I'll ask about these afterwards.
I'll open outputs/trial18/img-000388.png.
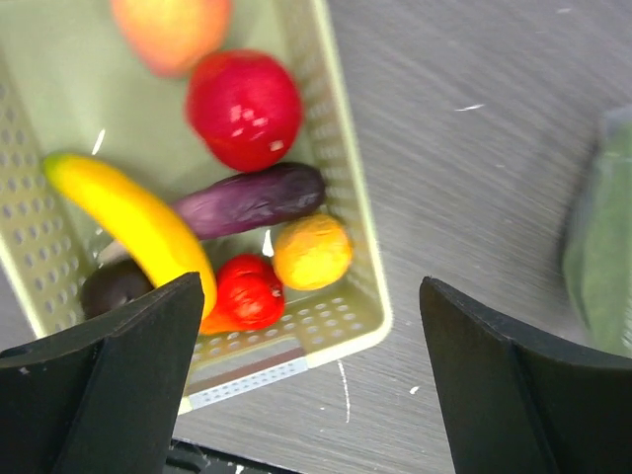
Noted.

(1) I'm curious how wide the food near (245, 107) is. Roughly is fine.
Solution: 7 cm.
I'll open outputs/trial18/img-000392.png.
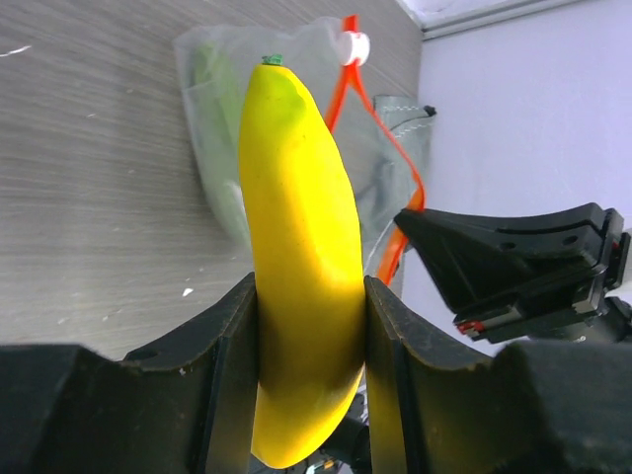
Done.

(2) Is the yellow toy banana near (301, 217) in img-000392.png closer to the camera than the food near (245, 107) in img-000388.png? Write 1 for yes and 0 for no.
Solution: 1
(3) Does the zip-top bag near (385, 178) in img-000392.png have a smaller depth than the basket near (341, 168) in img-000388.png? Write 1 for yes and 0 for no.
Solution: 0
